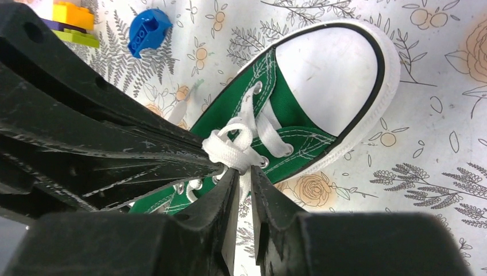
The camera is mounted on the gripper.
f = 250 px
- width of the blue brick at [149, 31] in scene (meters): 0.048
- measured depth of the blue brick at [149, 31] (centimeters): 23.7
